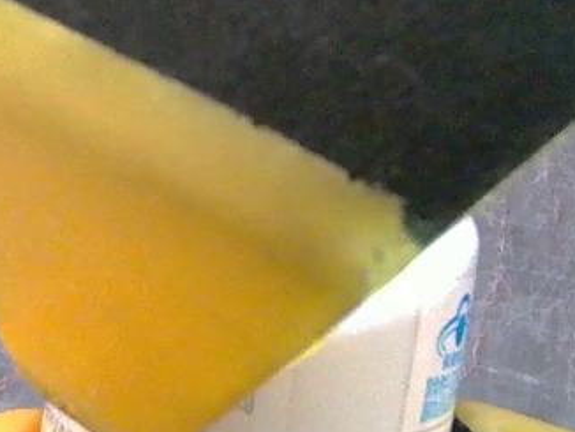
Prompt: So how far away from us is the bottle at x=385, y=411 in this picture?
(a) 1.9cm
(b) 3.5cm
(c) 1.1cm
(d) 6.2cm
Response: (d) 6.2cm

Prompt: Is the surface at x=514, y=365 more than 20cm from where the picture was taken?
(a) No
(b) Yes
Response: (b) Yes

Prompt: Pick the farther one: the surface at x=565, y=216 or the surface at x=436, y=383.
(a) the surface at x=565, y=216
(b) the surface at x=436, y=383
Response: (a) the surface at x=565, y=216

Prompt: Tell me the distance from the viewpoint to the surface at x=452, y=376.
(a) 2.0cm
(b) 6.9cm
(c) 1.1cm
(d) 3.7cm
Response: (b) 6.9cm

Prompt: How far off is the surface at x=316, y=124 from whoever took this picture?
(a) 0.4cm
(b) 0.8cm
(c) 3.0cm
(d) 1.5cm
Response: (c) 3.0cm

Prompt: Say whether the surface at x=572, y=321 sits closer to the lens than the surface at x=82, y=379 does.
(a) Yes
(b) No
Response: (b) No

